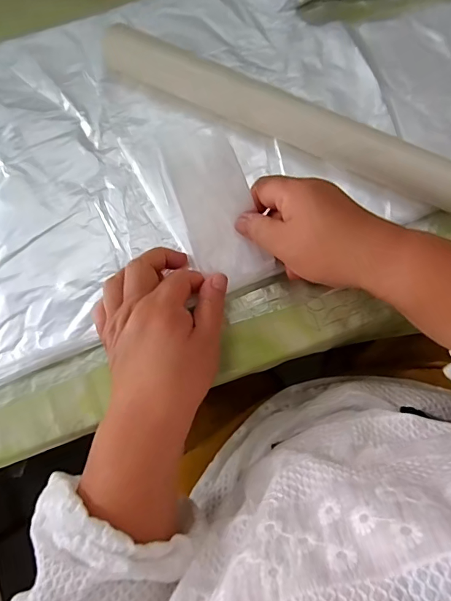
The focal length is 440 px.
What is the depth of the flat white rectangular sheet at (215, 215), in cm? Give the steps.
Edges: (184, 129), (243, 289)
Real size ≈ 13.8 cm
Size in pixels = √((243 - 184)² + (289 - 129)²) = 171 px
Distance = focal length · real size / size in pixels = 440 · 13.8 / 171 = 35.5 cm
